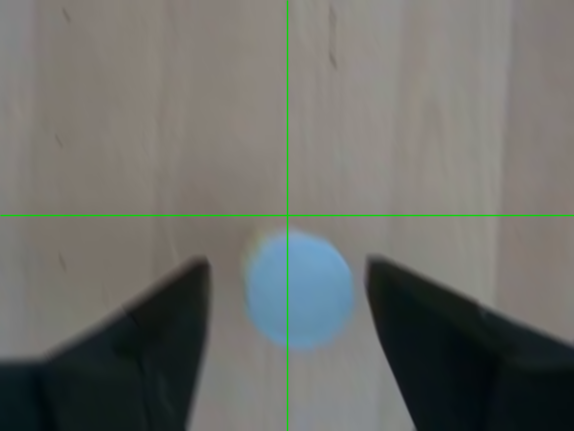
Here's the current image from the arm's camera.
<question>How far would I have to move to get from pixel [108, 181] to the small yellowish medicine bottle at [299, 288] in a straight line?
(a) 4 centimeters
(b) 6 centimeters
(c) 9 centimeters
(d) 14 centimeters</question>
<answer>c</answer>
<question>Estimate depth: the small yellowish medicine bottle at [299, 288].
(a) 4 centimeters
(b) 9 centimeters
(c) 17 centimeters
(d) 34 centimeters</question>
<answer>b</answer>
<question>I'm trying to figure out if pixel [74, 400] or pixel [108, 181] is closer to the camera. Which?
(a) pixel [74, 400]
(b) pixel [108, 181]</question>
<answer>a</answer>
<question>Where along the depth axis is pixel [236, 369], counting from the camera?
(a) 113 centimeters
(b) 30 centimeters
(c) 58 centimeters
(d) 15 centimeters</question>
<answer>d</answer>
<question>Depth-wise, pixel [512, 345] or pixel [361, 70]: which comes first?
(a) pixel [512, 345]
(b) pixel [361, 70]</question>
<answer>a</answer>
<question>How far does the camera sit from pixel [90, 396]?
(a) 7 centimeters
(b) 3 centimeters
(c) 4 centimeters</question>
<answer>c</answer>
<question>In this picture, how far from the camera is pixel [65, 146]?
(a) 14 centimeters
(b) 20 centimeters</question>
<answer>a</answer>
